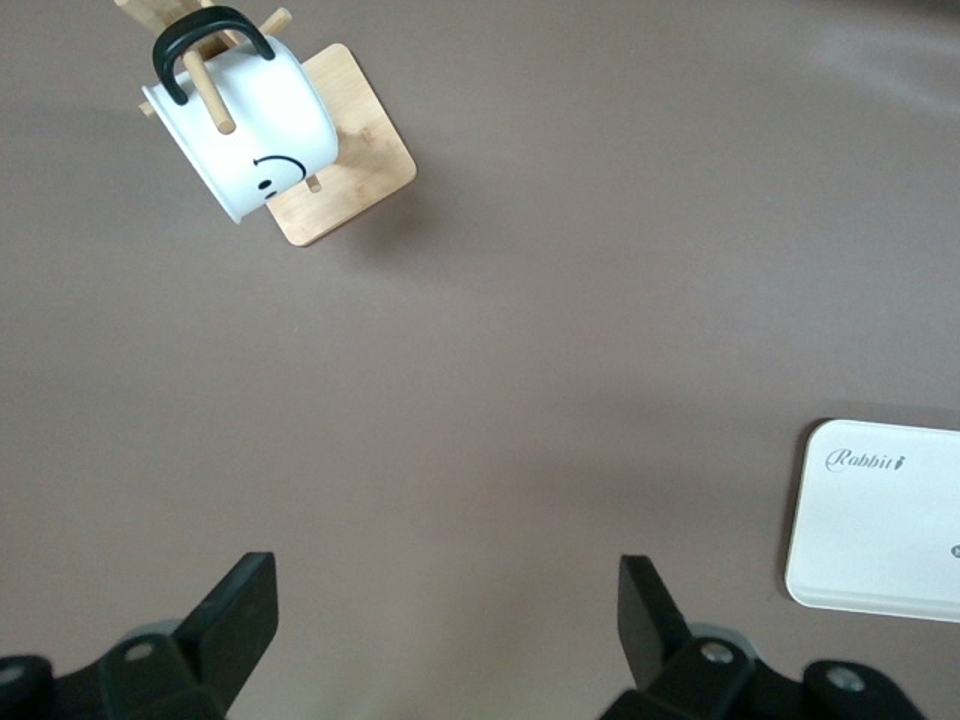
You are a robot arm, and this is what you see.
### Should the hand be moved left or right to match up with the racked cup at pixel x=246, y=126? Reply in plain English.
To bring the tool in line with the racked cup at pixel x=246, y=126, nudge it left.

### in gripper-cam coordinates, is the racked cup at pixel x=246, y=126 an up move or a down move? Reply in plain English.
In the gripper's camera frame, the direction toward the racked cup at pixel x=246, y=126 is up.

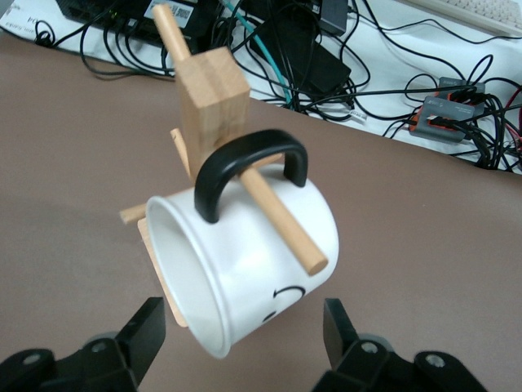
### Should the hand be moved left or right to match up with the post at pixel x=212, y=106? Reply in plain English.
To bring the tool in line with the post at pixel x=212, y=106, nudge it left.

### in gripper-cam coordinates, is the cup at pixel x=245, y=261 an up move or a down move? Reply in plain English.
In the gripper's camera frame, the direction toward the cup at pixel x=245, y=261 is up.

